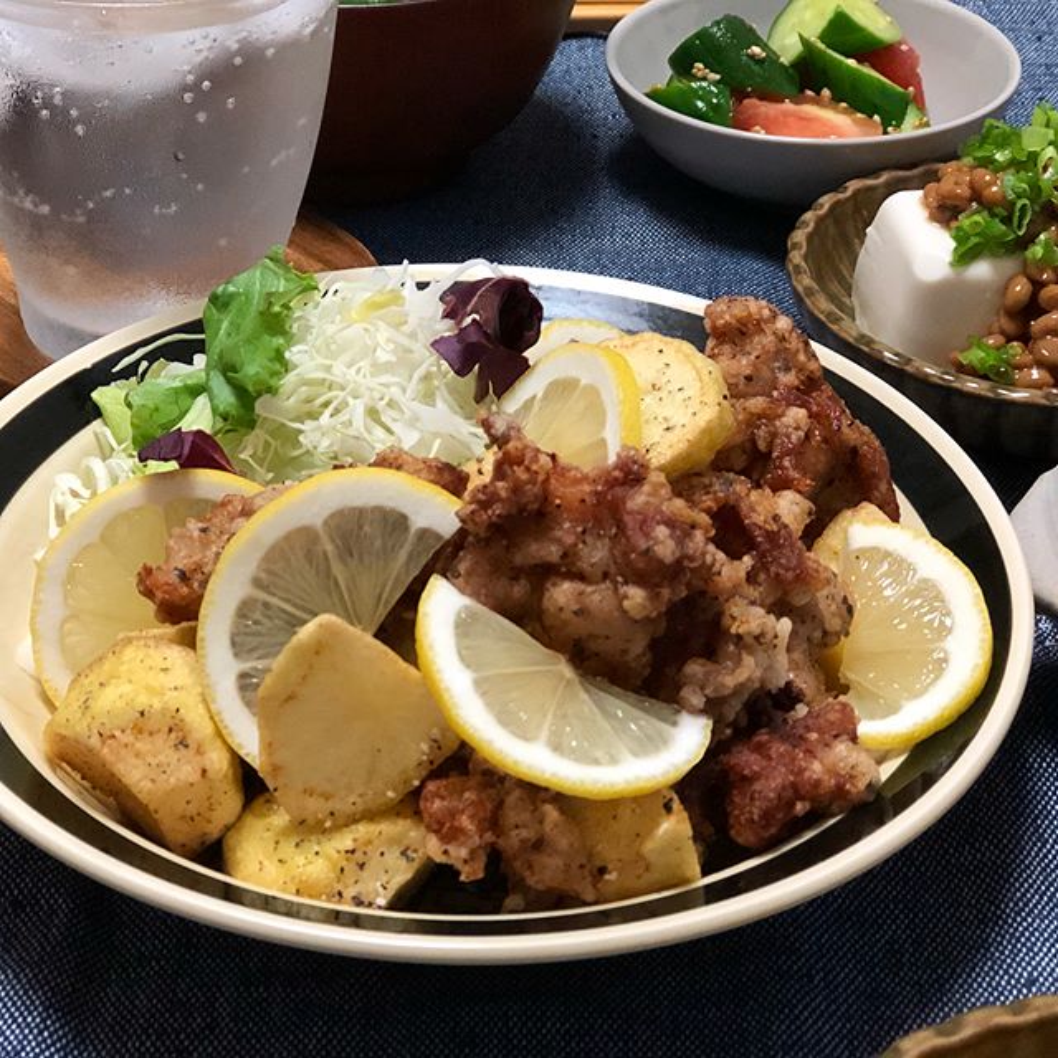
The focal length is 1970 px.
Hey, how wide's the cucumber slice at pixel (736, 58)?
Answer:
About 2.2 centimetres
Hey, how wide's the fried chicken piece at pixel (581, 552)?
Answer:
About 4.5 centimetres
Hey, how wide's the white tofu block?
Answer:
About 4.9 centimetres
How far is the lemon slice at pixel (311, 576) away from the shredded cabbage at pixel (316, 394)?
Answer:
About 10.3 centimetres
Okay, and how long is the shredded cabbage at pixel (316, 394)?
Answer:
About 12.0 centimetres
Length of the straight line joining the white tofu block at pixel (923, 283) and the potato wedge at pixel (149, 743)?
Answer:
About 27.2 centimetres
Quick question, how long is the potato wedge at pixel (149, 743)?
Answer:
About 4.2 centimetres
